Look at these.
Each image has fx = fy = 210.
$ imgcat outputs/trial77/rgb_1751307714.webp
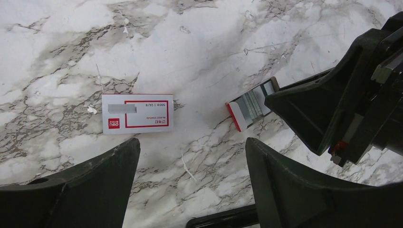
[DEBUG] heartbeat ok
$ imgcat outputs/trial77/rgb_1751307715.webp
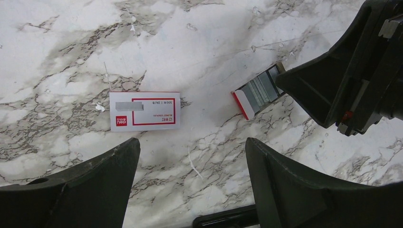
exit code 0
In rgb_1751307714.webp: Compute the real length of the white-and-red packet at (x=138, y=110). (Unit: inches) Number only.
2.7
